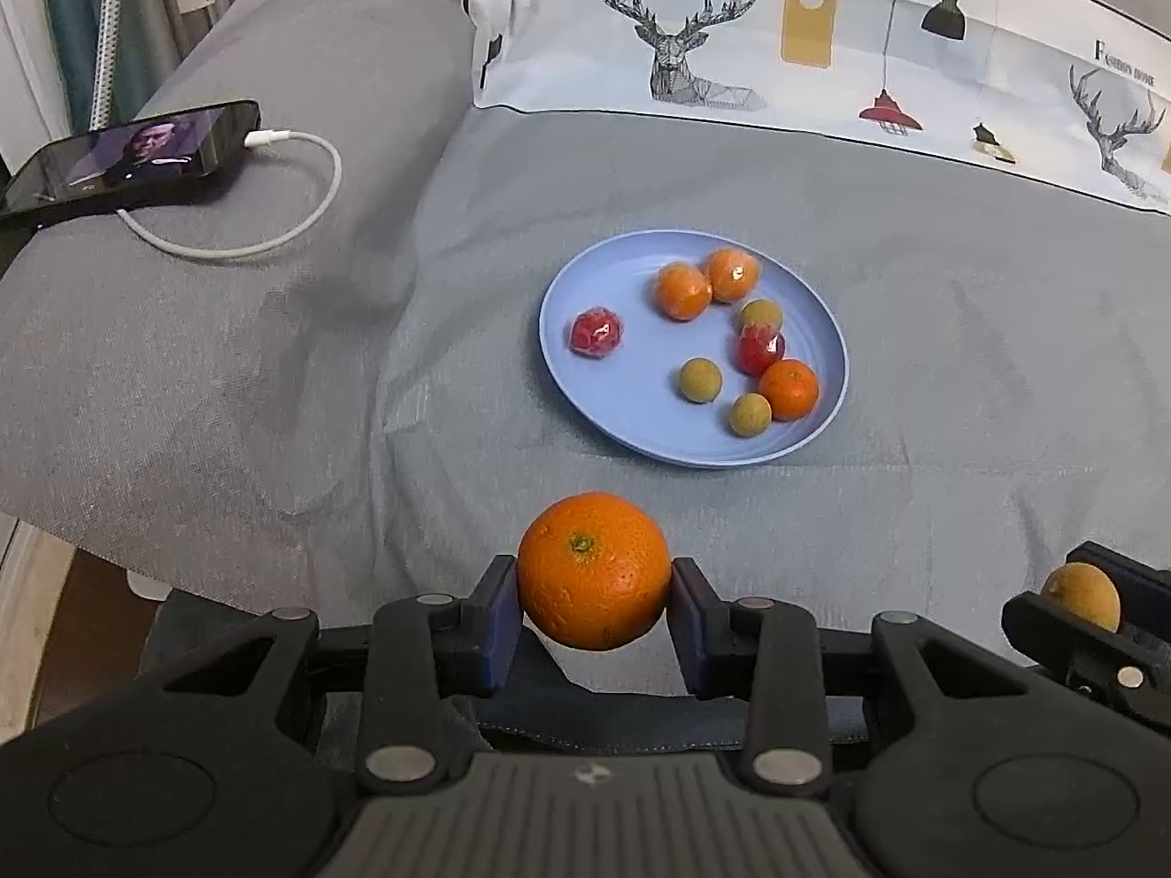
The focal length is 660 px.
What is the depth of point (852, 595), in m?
0.336
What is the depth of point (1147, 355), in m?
0.462
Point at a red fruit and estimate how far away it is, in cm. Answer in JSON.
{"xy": [595, 335], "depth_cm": 39.9}
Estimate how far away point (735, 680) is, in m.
0.098
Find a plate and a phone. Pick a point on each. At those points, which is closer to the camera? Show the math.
Plate: at (624, 391), depth ≈ 40.1 cm
Phone: at (176, 155), depth ≈ 25.5 cm
Comparison: 25.5 < 40.1
Closer to the camera: phone
